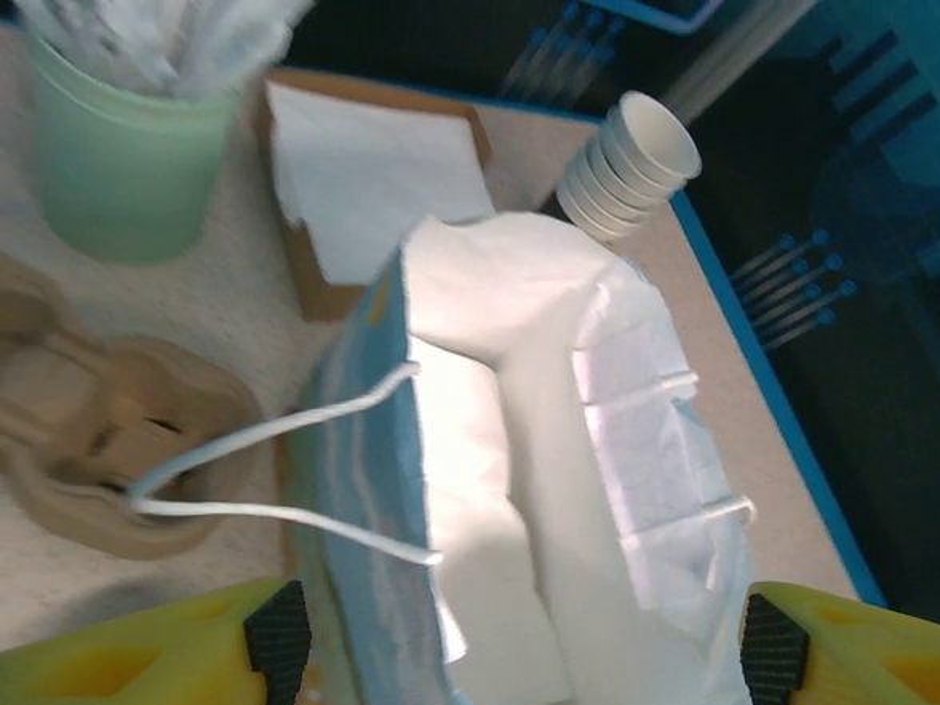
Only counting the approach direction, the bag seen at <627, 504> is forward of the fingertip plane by 17.1 cm.
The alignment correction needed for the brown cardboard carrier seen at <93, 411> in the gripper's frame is 23.1 cm to the left and 9.2 cm down.
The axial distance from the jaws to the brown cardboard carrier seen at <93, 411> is 21.8 cm.
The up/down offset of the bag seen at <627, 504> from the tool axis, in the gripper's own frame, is 11.3 cm down.
